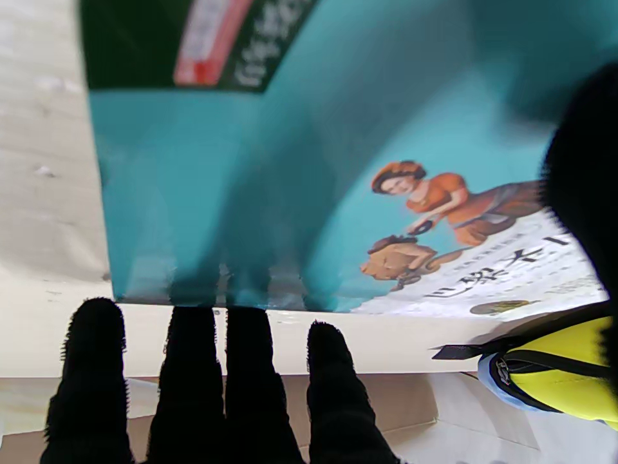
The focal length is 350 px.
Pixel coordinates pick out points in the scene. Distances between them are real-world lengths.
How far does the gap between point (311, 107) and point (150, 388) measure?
46.5 centimetres

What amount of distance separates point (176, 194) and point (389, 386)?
0.573 metres

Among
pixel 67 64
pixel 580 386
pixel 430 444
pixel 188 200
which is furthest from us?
pixel 430 444

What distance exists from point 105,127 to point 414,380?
63.9 cm

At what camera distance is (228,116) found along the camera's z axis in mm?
63

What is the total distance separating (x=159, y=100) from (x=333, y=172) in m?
0.037

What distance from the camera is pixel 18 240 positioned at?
0.105 metres

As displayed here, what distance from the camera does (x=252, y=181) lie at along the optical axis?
8.0 centimetres

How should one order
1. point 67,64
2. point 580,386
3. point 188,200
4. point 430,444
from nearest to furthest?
point 67,64, point 188,200, point 580,386, point 430,444

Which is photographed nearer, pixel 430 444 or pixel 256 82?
pixel 256 82

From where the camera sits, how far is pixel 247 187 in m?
0.082

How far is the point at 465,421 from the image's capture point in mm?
613

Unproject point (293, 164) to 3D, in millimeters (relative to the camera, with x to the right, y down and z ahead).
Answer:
(-3, -14, 75)

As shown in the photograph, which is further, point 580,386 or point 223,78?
point 580,386

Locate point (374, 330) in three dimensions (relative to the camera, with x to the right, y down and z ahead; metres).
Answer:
(0.047, 0.072, 0.260)

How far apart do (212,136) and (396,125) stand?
0.036 meters

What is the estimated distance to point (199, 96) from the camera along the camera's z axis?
0.060 m

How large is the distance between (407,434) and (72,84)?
0.608 meters

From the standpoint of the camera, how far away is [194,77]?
57 mm

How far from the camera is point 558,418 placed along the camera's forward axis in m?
0.752

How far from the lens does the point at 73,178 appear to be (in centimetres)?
8.1

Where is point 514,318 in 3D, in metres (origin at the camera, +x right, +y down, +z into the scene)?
(0.138, 0.058, 0.246)

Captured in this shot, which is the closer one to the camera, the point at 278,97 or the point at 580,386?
the point at 278,97
